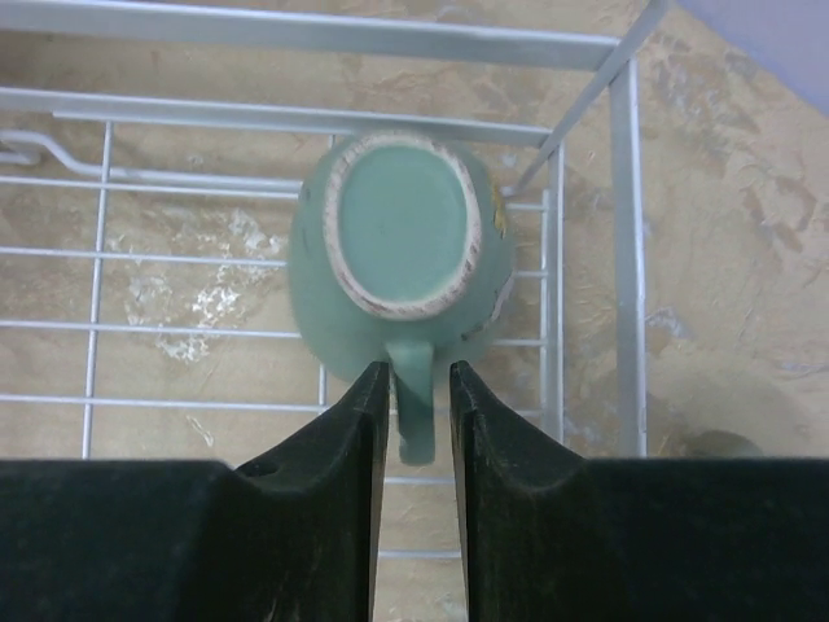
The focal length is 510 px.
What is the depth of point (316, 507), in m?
0.055
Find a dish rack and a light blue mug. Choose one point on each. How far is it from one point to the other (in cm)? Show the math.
Dish rack: at (605, 57), depth ~ 14.1 cm
Light blue mug: at (404, 246), depth ~ 13.0 cm
Offset across the image ~ 7.8 cm
Depth offset = 14.1 - 13.0 = 1.1 cm
Straight-line distance = sqrt(offset across the image**2 + depth offset**2) = sqrt(7.8**2 + 1.1**2) = 7.9 cm
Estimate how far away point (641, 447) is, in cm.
13.0
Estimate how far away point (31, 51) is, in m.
0.234
